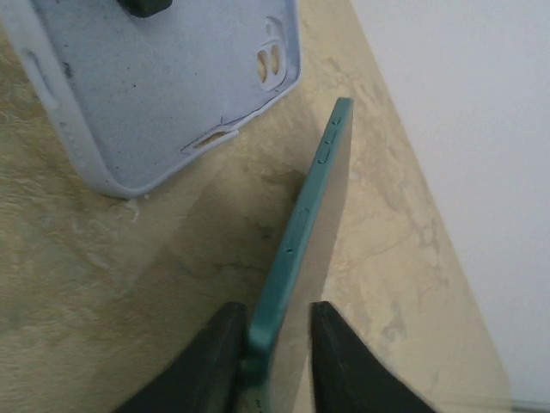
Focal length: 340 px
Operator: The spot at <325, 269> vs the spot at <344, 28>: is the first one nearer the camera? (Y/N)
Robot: Y
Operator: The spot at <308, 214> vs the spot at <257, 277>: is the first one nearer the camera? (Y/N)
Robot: Y
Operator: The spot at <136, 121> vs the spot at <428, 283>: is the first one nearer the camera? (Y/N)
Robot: Y
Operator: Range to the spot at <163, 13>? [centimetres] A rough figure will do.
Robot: 12 centimetres from the camera.
